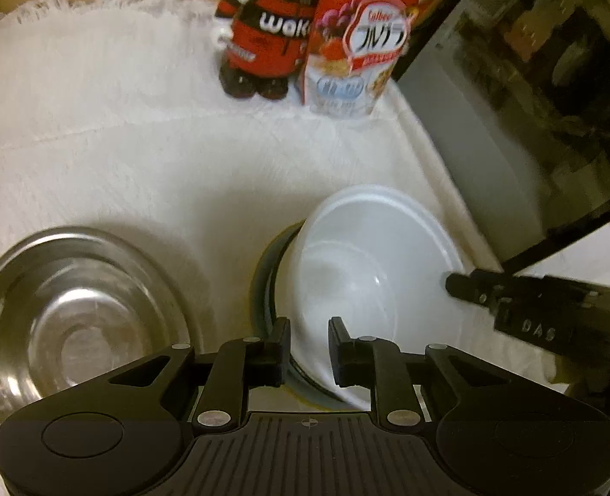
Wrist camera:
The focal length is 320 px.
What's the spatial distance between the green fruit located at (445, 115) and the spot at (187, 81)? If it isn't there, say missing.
missing
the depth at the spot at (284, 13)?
26.8 cm
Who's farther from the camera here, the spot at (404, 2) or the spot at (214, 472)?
the spot at (404, 2)
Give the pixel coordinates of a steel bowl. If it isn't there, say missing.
(75, 320)
